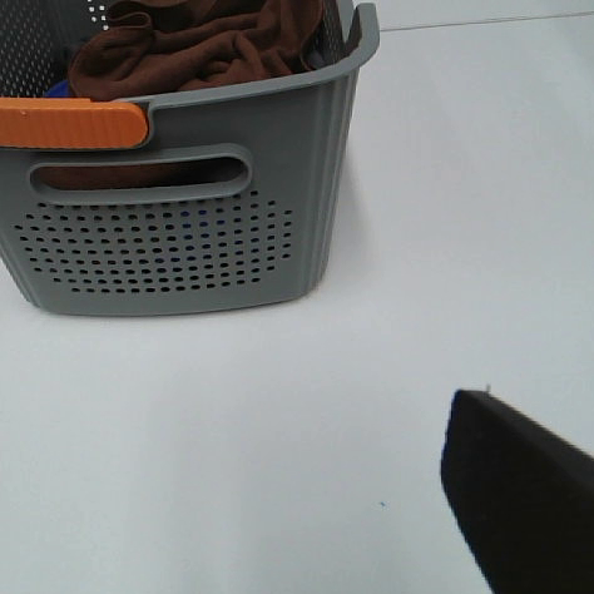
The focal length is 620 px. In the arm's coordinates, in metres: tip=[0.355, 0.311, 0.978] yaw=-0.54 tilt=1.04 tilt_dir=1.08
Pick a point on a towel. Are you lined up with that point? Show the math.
Towel: at (196, 50)
Going straight down, the gripper lands: below the picture
Gap right in the picture ≈ -0.023 m
Gap up in the picture ≈ 0.357 m
Picture right, in the arm's axes = (cos(yaw), sin(yaw)) = (cos(-0.54), sin(-0.54)) = (0.858, -0.514)
Picture up, in the arm's axes = (-sin(yaw), cos(yaw)) = (0.514, 0.858)
Move = gap right × picture right + gap up × picture up = -0.023 × (0.858, -0.514) + 0.357 × (0.514, 0.858) = (0.164, 0.318) m
Target = tip + move = (0.355, 0.311) + (0.164, 0.318) = (0.519, 0.629) m
Length of the move = √(0.164² + 0.318²) = 0.358 m
Lined up (within 0.02 m)? 0.358 ≥ 0.02, so no
